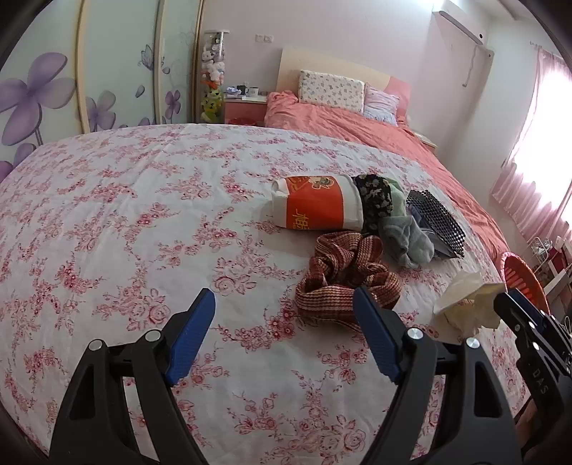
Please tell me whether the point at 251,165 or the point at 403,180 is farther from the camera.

the point at 403,180

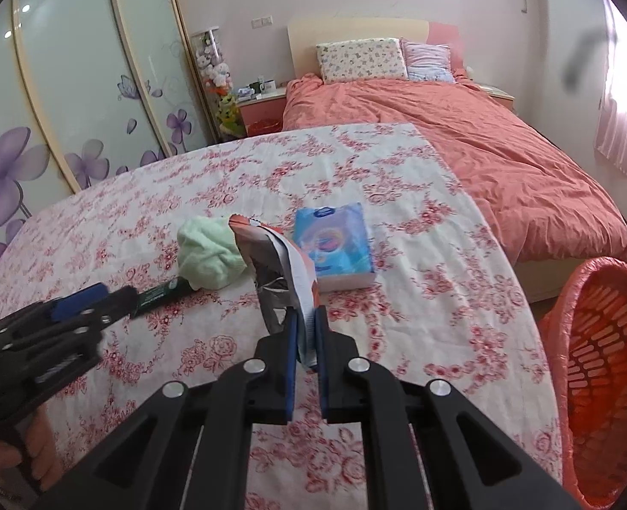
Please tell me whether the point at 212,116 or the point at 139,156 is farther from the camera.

the point at 212,116

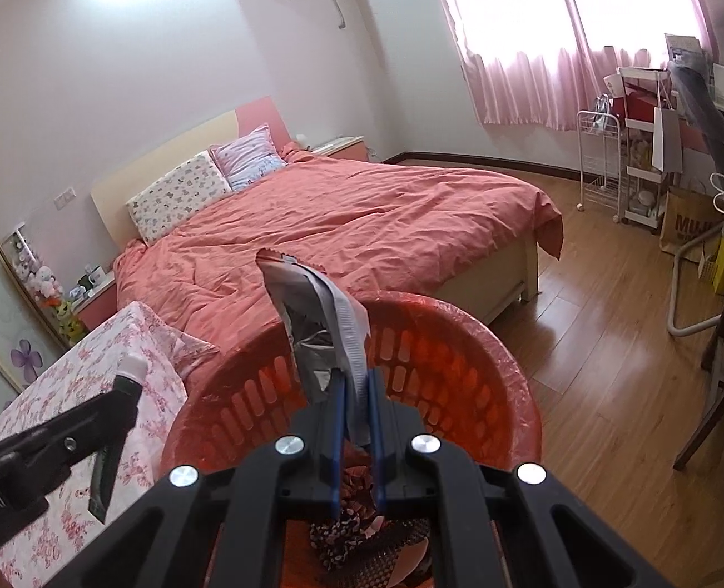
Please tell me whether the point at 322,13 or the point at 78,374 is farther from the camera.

the point at 322,13

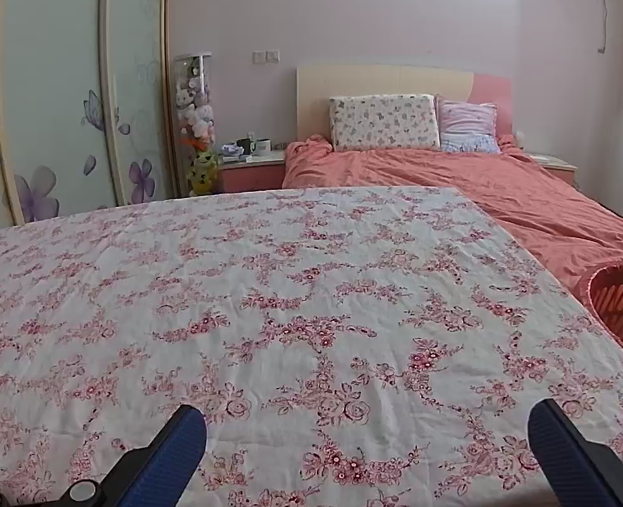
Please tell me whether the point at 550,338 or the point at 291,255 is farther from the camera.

the point at 291,255

